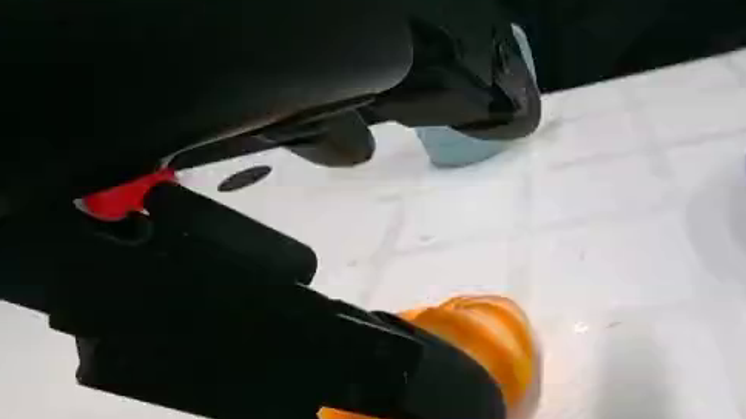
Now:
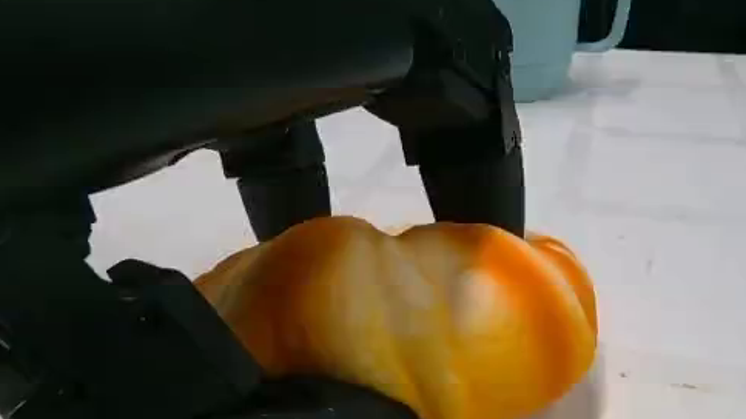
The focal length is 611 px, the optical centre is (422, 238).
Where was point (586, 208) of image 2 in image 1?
[534, 232]
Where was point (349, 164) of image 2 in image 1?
[361, 245]
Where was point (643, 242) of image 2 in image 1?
[576, 245]
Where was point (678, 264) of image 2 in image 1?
[600, 253]
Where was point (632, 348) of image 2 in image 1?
[575, 315]
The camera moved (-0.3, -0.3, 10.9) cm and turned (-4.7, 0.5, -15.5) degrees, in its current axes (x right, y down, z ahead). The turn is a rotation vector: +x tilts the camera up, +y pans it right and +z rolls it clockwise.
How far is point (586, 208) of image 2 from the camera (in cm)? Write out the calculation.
In image 1: (534, 232)
Lens distortion: small
With the camera's turn undone = (534, 232) rotated by (4.7, -0.5, 15.5) degrees = (533, 212)
Disparity in x = 533 - 586 = -53 px
Pixels from centre = 533 - 422 = 111 px
Depth = (focal length * move right - pixels from centre * move ahead) / disparity = (611 * (-0.3) - 111 * 10.9) / (-53) = (-183.3 - 1209.9) / (-53) = -1393.2 / (-53) = 26.3 cm
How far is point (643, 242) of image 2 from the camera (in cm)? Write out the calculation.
In image 1: (576, 245)
Lens distortion: small
With the camera's turn undone = (576, 245) rotated by (4.7, -0.5, 15.5) degrees = (570, 236)
Disparity in x = 570 - 643 = -73 px
Pixels from centre = 570 - 422 = 148 px
Depth = (focal length * move right - pixels from centre * move ahead) / disparity = (611 * (-0.3) - 148 * 10.9) / (-73) = (-183.3 - 1613.2) / (-73) = -1796.5 / (-73) = 24.6 cm
